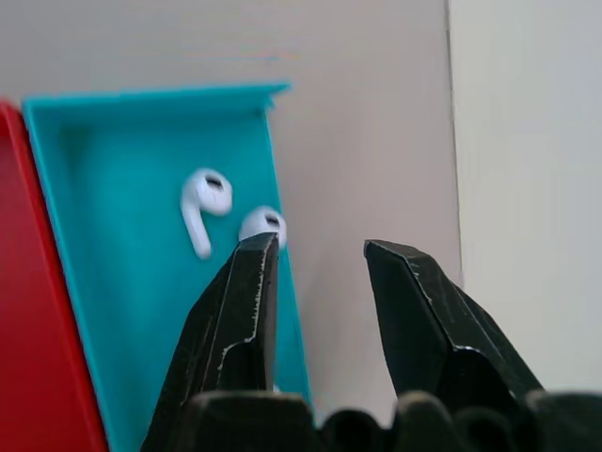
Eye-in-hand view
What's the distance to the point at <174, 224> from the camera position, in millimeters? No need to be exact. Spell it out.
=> One hundred twenty-eight millimetres
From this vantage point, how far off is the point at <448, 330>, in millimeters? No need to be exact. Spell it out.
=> Sixty-three millimetres
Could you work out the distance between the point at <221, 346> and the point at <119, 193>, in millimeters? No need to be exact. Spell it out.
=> Seventy-four millimetres
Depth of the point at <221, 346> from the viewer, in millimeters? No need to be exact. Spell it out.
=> Sixty millimetres
